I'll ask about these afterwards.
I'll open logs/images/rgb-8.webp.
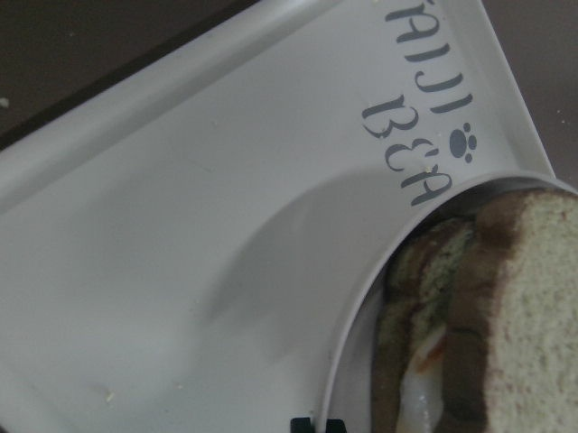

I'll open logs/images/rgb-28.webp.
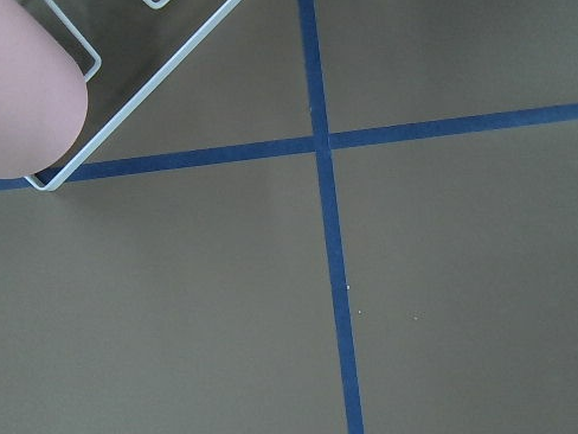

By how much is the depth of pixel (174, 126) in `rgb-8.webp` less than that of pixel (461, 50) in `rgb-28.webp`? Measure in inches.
7.1 inches
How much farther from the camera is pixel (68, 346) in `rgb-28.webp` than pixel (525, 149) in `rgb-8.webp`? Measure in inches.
4.0 inches
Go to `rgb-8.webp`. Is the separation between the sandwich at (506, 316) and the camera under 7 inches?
Yes
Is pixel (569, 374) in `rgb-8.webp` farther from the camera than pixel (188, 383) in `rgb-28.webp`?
No
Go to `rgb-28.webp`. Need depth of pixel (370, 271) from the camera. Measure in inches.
About 13.5 inches
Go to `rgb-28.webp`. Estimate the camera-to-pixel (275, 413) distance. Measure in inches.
About 13.6 inches
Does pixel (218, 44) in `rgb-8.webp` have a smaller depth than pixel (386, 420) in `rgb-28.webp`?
Yes
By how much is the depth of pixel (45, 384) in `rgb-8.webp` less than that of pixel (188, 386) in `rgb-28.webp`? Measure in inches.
7.6 inches
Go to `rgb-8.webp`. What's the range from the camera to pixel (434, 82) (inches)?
About 8.4 inches
